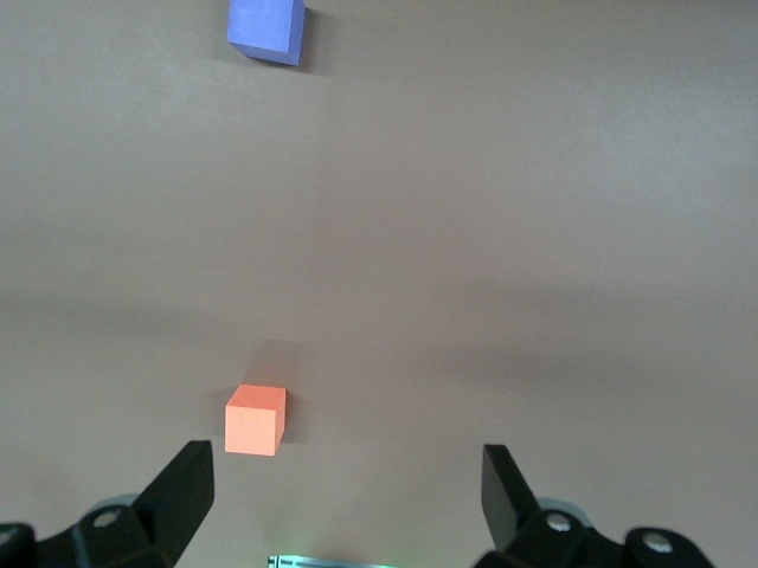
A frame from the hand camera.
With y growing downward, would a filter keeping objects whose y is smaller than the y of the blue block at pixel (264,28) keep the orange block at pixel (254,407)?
no
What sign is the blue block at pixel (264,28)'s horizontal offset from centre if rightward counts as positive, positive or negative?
negative
